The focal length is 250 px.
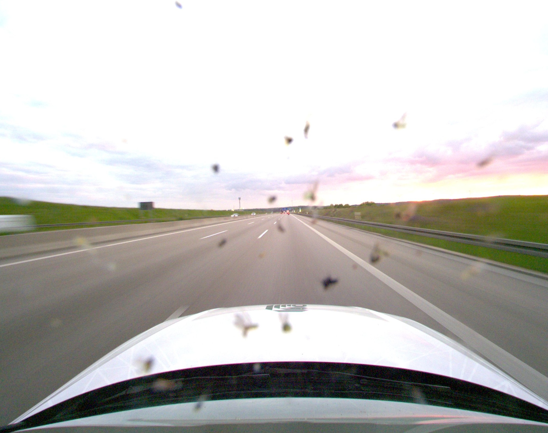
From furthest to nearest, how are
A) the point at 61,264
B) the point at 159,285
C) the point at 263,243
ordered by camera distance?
the point at 263,243 > the point at 61,264 > the point at 159,285

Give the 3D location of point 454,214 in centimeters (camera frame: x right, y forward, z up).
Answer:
(987, 1335, 10)

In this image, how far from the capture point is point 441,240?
33.3ft

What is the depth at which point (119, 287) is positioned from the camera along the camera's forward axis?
5.39 meters

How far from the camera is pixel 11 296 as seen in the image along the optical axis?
5.04 m

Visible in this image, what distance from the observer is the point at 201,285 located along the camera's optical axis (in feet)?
17.6

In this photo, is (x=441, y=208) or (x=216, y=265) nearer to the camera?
(x=216, y=265)

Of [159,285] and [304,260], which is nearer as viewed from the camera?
[159,285]

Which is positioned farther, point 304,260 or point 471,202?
point 471,202

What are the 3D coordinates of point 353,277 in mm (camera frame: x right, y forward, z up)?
(1791, 5582, -1338)

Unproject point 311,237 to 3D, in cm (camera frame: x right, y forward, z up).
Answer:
(217, 1428, -119)

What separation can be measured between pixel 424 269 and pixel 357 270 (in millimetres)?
1654

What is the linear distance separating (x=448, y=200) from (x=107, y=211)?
55150 millimetres

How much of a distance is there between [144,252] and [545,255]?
39.6 feet

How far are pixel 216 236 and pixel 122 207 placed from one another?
50473 mm

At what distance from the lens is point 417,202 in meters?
20.1

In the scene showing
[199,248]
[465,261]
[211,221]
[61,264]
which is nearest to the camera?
[465,261]

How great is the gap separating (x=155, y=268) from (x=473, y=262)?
8875 millimetres

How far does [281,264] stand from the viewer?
7269 millimetres

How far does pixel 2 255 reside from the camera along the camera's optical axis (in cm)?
926

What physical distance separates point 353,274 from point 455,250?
5.17 meters

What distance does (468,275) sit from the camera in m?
5.54

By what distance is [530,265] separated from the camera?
607 centimetres
